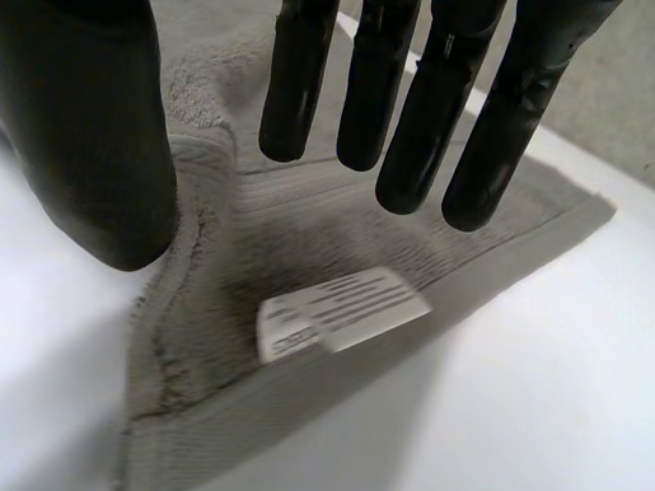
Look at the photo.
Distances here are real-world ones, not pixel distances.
The Euclidean distance from the point at (586, 83) to the point at (612, 191) measures 5.5 inches.
The depth of the point at (654, 15) is 20.2 inches.
The real-world distance between the point at (621, 149) and the point at (607, 152) is approximately 0.5 inches.
The z-distance from the camera to the point at (607, 152) is 22.5 inches.
distance from the point at (616, 18) to the point at (654, 15) is roughly 1.3 inches
Relative to the camera, the point at (621, 149) sits at a depth of 22.3 inches.
In this image, the depth of the point at (616, 18) is roughly 20.7 inches.
As far as I can tell, the point at (612, 191) is 19.7 inches from the camera.
